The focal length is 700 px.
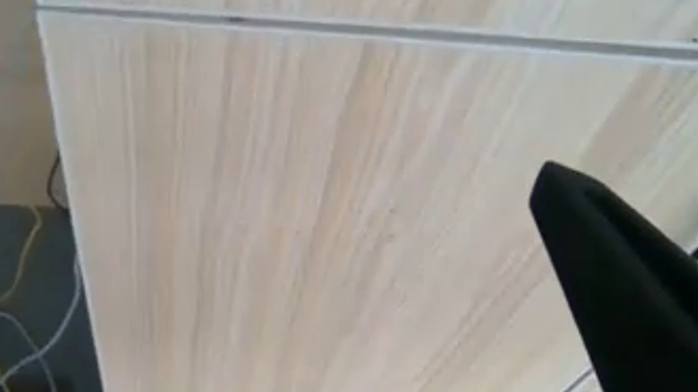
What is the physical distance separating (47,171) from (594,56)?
38.62 inches

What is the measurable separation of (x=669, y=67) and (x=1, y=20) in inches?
32.41

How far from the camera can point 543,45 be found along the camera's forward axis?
0.40 metres

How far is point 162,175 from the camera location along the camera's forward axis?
45.3 cm

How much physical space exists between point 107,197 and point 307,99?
163mm

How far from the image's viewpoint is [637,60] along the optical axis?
0.41 m

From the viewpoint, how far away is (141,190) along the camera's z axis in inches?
18.26

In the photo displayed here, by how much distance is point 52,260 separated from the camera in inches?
45.44

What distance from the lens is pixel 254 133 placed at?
431mm

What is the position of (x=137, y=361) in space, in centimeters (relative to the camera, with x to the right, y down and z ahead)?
(-21.1, 16.6, 67.5)

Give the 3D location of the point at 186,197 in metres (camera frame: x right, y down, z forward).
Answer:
(-0.112, 0.001, 0.471)

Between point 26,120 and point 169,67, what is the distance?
2.555 ft

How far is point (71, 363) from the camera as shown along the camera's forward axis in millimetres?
1070

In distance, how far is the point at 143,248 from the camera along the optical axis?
1.700 feet

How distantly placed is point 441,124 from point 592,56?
8.6 cm

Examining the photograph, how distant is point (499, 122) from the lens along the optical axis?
43.6 cm

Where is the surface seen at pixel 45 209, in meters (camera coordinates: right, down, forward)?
(-0.548, 0.025, 1.199)
